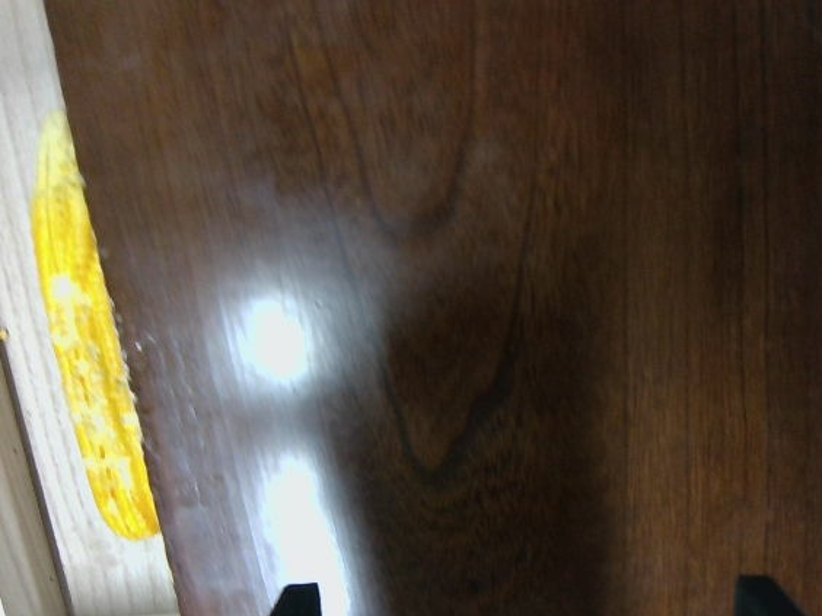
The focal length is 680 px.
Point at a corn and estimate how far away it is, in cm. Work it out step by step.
Pixel: (79, 306)
Endpoints: (40, 146), (133, 539)
Size in pixels = sqrt((133 - 40)^2 + (539 - 146)^2) = 404 px
Physical size: about 16.3 cm
Depth = focal length * physical size / size in pixels = 680 * 16.3 / 404 = 27.4 cm
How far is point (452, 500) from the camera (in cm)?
23.3
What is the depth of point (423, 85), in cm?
20.4
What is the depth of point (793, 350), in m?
0.23
